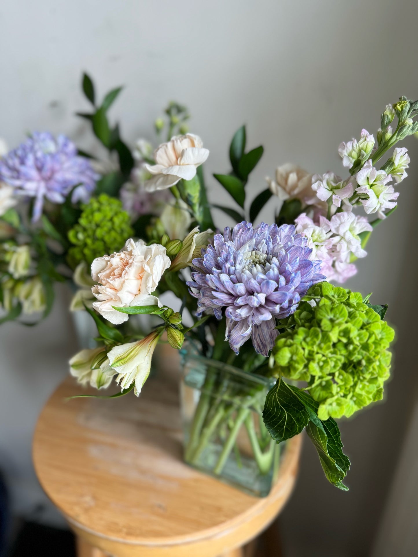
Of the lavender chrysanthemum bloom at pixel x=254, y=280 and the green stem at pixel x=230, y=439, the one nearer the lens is the lavender chrysanthemum bloom.
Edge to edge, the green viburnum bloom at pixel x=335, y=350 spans 9 centimeters.
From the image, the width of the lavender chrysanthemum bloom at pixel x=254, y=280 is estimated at 9 centimeters.
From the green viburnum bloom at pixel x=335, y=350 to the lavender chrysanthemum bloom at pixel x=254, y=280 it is 7 centimeters.
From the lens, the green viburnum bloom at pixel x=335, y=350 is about 41 centimeters away.
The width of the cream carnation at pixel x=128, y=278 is 7 centimeters.
